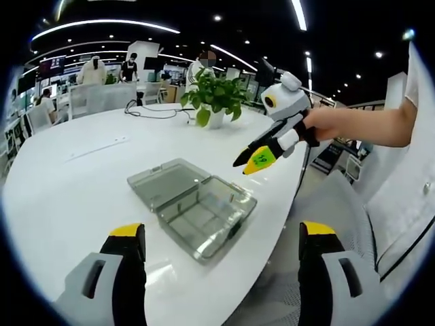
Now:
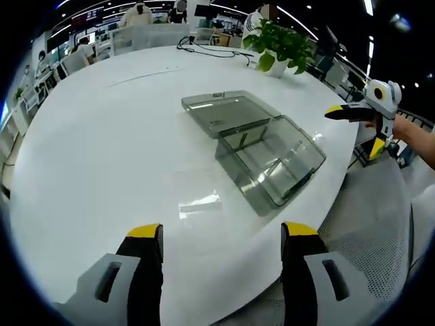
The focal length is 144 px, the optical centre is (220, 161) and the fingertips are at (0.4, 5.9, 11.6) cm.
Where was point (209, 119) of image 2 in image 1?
[150, 195]
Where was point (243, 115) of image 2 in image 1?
[178, 184]
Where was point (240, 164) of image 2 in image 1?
[176, 233]
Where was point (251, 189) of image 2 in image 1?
[186, 249]
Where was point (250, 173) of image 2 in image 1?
[184, 238]
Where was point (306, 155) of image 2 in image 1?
[239, 205]
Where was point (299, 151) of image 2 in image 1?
[233, 203]
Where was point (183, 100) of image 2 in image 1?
[128, 179]
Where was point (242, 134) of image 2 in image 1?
[176, 204]
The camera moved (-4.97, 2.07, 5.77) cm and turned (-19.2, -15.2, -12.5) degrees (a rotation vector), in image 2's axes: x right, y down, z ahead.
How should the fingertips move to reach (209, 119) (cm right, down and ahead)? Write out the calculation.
Same point in image 1: (150, 195)
Lens distortion: too large to triangulate
Depth by eye ≈ 22.0 cm
Right of the camera ≈ -1.8 cm
Down from the camera ≈ -6.7 cm
Offset = (right, down, depth) - fingertips = (-1.8, -6.7, 22.0) - (0.4, 5.9, 11.6) = (-2.2, -12.6, 10.4) cm
Is that point where the fingertips would close? no
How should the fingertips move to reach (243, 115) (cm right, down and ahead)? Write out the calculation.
Same point in image 1: (178, 184)
Lens distortion: too large to triangulate
Depth by eye ≈ 24.9 cm
Right of the camera ≈ 4.1 cm
Down from the camera ≈ -8.4 cm
Offset = (right, down, depth) - fingertips = (4.1, -8.4, 24.9) - (0.4, 5.9, 11.6) = (3.7, -14.3, 13.3) cm
Is that point where the fingertips would close? no
